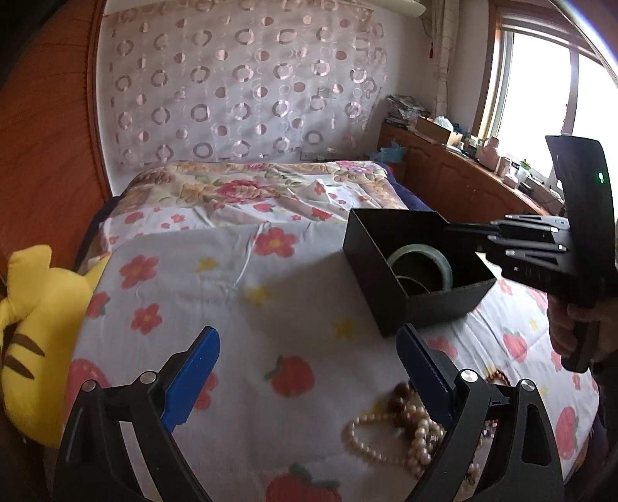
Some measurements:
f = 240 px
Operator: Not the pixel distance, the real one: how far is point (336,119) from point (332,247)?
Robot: I get 75.1 inches.
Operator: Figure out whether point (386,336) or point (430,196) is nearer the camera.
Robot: The nearer one is point (386,336).
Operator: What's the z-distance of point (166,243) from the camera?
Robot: Somewhere near 10.3 inches.
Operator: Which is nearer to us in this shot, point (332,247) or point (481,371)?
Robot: Point (481,371).
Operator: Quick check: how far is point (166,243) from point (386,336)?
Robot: Around 10.8 inches, point to point.
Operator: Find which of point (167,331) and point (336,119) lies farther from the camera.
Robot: Point (336,119) is the more distant one.
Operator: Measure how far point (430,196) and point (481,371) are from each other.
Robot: Roughly 66.4 inches.
